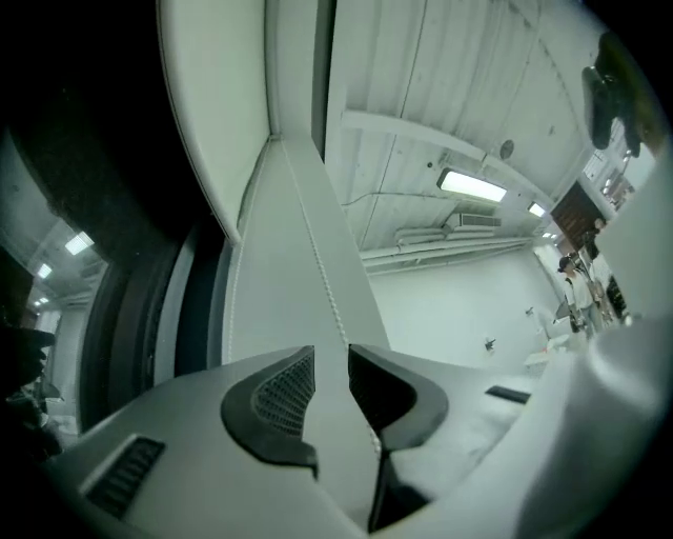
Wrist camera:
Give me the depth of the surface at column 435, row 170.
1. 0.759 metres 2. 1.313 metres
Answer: 2. 1.313 metres
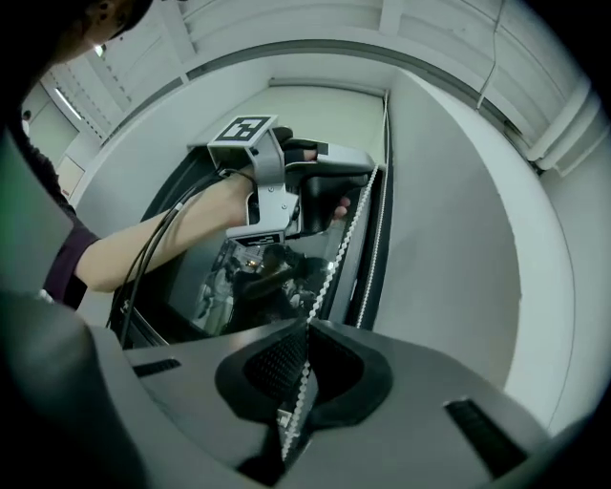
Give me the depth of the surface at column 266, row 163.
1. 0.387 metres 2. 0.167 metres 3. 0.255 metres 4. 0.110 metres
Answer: 4. 0.110 metres
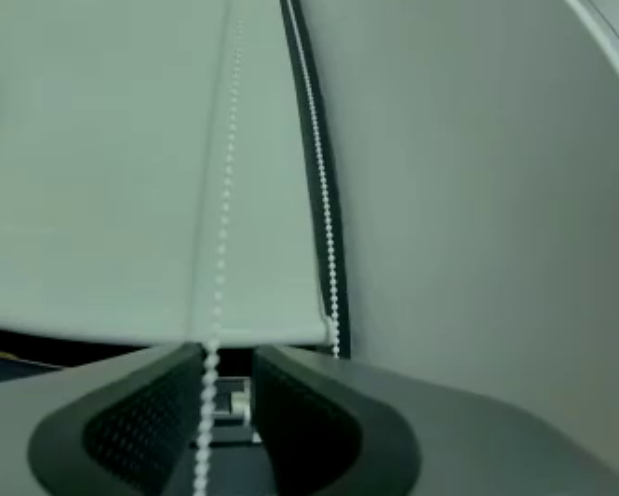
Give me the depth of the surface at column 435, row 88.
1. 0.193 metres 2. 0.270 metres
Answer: 1. 0.193 metres
